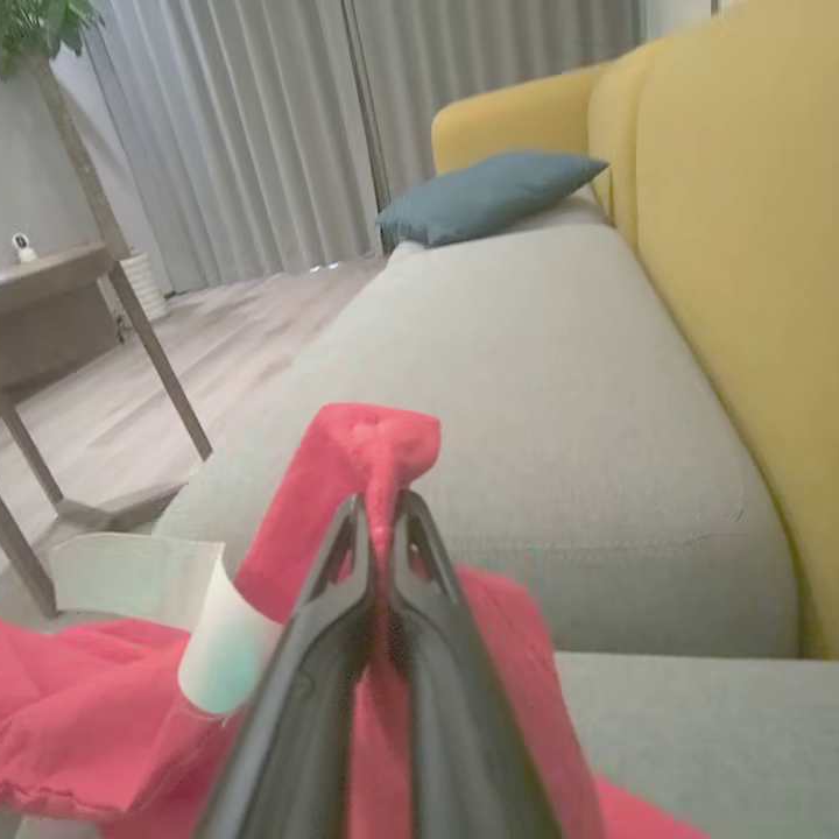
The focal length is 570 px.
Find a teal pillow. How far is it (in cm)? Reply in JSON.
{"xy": [476, 199], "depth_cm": 138.3}
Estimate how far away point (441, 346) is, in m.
0.735
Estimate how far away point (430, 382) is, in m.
0.637
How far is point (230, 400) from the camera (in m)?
1.871
